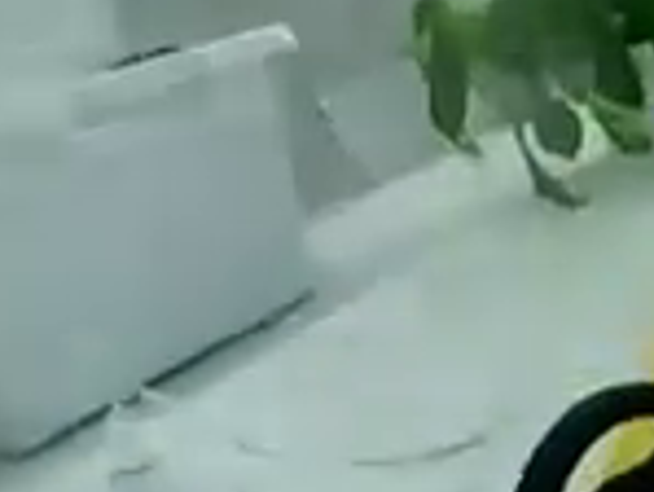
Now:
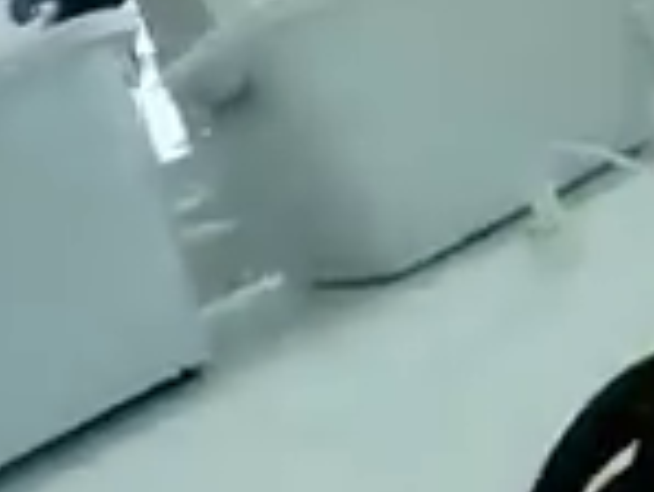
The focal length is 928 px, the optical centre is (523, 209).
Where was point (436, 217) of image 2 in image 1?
[63, 392]
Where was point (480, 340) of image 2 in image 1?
out of view
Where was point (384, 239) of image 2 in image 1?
[7, 415]
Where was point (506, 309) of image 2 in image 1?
out of view
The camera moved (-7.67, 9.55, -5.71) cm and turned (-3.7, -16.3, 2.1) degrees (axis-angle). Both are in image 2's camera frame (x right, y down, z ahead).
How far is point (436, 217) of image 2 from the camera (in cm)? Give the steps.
Match in image 1: (63, 392)
Lens distortion: too large to triangulate
Depth ≈ 75.2 cm
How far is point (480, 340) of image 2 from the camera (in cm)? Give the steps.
Match in image 1: out of view, so can't triangulate
Depth ≈ 49.7 cm
